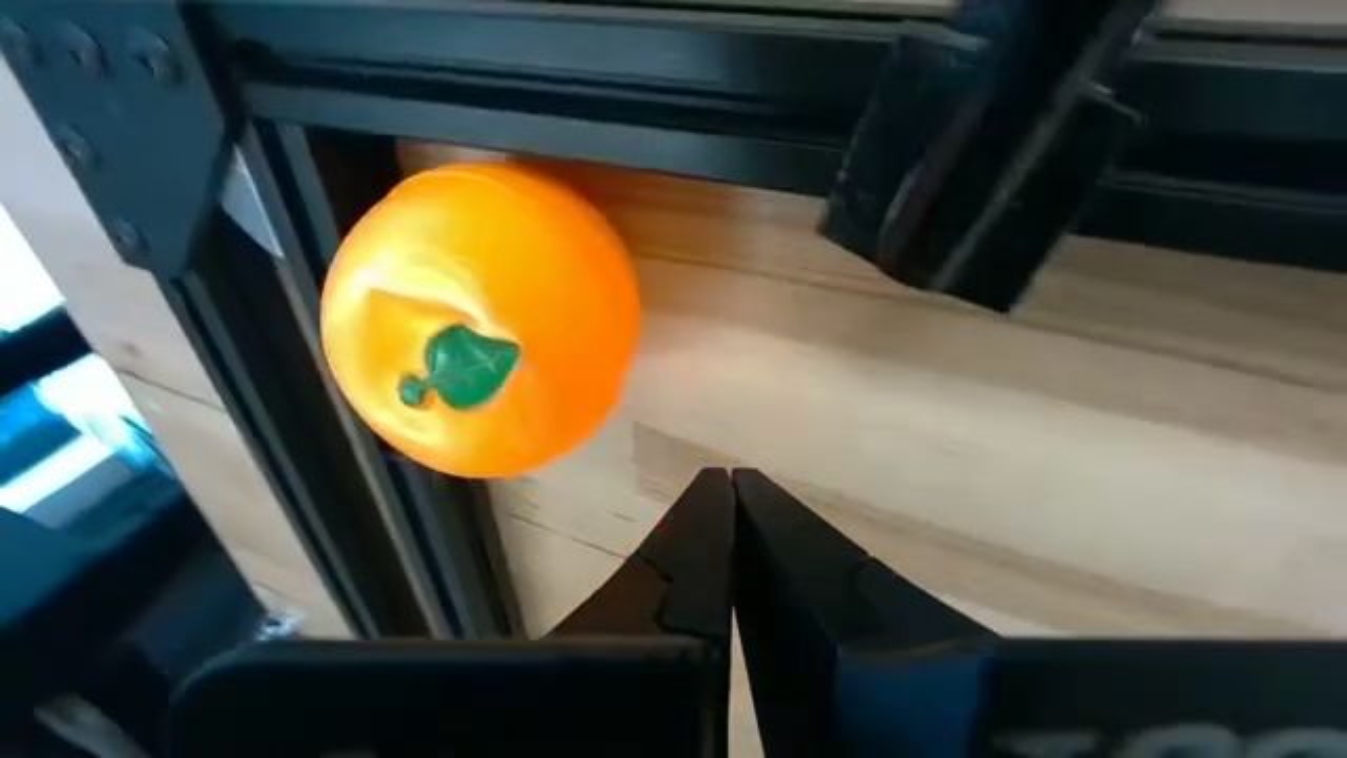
Operator: Pulling the green leaf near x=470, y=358 toward the side edge of the photo it's farthest from: right or left?
Robot: right
Operator: Centered and lined up on top of the orange toy fruit near x=478, y=291, would the green leaf extend past both ends of it?
Robot: no
